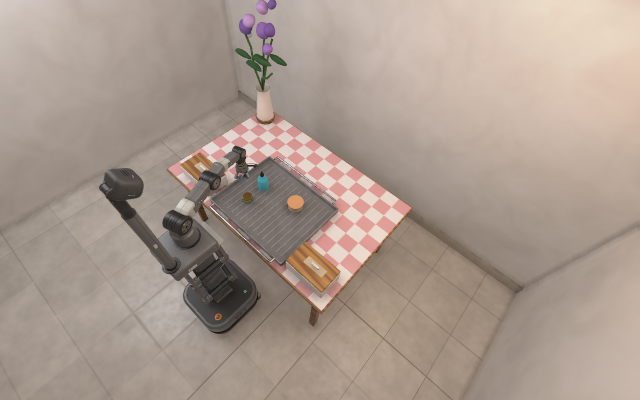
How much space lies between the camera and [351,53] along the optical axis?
2457 millimetres

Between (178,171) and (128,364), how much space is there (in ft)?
4.769

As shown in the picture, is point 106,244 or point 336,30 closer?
point 336,30

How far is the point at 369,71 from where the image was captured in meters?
2.445

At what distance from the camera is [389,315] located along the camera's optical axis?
2601 millimetres

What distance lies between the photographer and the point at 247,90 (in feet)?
12.606

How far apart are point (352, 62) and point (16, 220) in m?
3.296

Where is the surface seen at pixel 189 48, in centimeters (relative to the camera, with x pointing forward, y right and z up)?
(312.6, -130.8, 151.9)

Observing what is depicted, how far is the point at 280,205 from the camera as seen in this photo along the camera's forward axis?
88.61 inches

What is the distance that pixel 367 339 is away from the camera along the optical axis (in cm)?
248.3

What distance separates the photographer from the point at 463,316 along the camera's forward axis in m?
2.640

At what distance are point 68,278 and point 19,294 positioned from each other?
0.343 metres

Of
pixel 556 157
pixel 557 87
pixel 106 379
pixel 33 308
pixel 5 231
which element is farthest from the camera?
pixel 5 231

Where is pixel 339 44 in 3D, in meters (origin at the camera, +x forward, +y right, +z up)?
(2.483, 0.155, 1.238)

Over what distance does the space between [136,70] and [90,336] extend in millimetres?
2276

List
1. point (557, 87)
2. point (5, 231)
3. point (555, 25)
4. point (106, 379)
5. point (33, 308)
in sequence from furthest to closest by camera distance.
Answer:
point (5, 231) → point (33, 308) → point (106, 379) → point (557, 87) → point (555, 25)

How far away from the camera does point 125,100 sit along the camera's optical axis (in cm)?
294.4

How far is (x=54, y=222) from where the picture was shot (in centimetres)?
286.1

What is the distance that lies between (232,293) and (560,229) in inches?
94.44

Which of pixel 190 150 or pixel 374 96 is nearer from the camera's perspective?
pixel 374 96

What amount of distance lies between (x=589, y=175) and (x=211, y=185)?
85.26 inches

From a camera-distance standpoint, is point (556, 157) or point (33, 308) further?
point (33, 308)

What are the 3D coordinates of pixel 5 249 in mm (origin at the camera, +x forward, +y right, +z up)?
(2687, -2710, -427)
